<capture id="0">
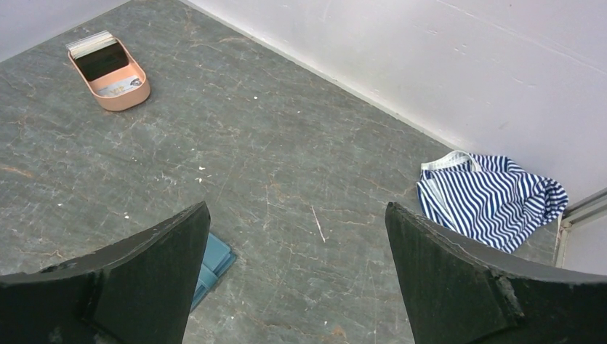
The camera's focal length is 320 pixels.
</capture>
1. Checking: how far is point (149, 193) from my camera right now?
0.527 meters.
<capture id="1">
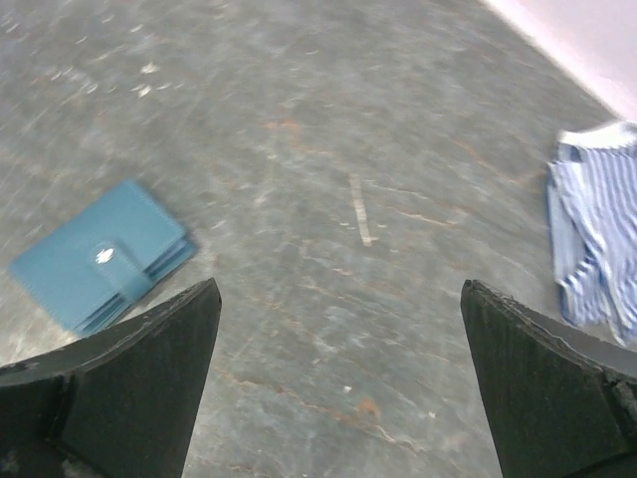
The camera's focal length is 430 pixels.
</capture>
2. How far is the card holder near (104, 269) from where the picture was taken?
0.316 meters.
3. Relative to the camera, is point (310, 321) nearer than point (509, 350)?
Nope.
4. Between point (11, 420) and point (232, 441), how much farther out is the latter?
0.257 meters.
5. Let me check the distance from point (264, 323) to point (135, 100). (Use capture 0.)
0.481 meters.
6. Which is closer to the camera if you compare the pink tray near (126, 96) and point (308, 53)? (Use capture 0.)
The pink tray near (126, 96).
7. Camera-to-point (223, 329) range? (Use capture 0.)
0.433 meters.
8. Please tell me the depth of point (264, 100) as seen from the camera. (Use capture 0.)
0.671 meters.
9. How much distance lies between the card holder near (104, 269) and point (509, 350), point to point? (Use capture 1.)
0.291 meters.
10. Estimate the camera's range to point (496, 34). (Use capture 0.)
0.498 meters.
